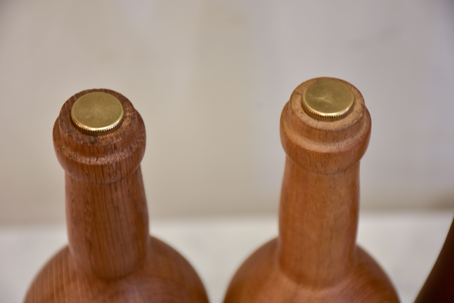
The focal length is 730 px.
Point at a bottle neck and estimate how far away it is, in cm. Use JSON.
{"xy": [318, 224], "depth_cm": 27.2}
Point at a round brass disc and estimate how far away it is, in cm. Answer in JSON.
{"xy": [96, 112], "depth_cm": 24.8}
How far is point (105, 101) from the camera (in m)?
0.253
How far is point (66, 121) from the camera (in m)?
0.247
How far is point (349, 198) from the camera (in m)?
0.268
